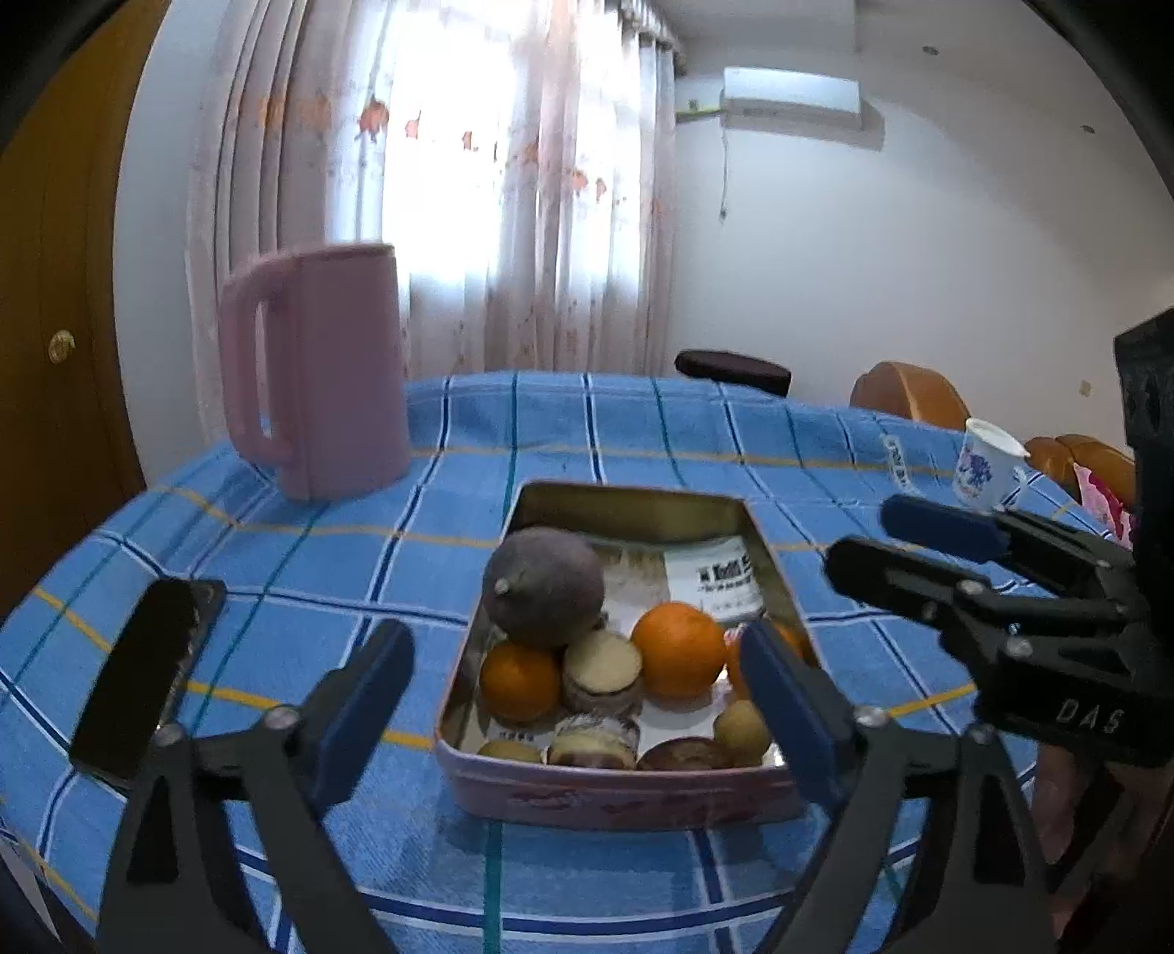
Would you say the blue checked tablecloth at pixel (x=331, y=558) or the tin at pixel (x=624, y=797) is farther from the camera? The blue checked tablecloth is farther.
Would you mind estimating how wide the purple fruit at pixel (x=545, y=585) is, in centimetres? Approximately 4.9 centimetres.
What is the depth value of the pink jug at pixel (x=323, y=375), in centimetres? Roughly 30.4 centimetres from the viewpoint.
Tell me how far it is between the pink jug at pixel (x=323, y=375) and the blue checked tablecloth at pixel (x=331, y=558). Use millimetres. The distance is about 146 millimetres.
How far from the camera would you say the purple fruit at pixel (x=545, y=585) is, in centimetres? It's about 16.5 centimetres away.
